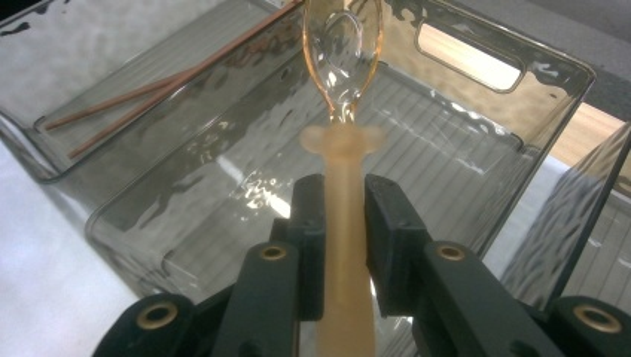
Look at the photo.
**Given 0.5 meters, is pixel (250, 30) nearer the camera than that?**
Yes.

**From the camera, how far is the translucent spoon near (343, 89)?**
0.091 meters.

**What is the distance between the camera and pixel (317, 275)?**
0.075 meters.

**Pixel (484, 49) and pixel (585, 174): which of them is farther from the lens?**
Pixel (484, 49).

**Could you estimate how far pixel (393, 207) is from the camera?**
0.082 meters.

**How much is the distance from pixel (317, 275) to pixel (250, 30)?**
0.194 meters.

**Let me know the depth of pixel (18, 255).**
0.227 meters.

